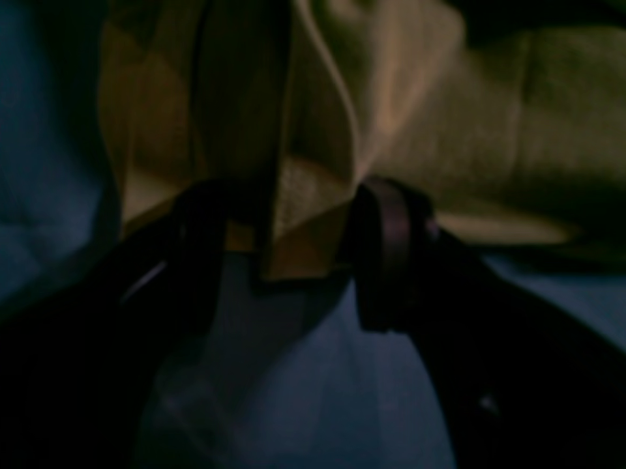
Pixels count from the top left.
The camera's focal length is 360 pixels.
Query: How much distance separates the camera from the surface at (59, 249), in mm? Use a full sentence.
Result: From the viewpoint of this photo, the surface at (59, 249) is 121 mm away.
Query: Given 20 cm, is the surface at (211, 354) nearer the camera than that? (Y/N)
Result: Y
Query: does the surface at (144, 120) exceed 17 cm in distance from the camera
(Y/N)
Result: N
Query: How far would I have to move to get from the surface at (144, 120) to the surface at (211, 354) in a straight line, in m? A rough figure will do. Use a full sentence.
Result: The actual distance between the surface at (144, 120) and the surface at (211, 354) is close to 0.08 m.
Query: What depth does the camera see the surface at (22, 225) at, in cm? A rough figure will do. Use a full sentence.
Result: Seen from the camera, the surface at (22, 225) lies at a depth of 12 cm.
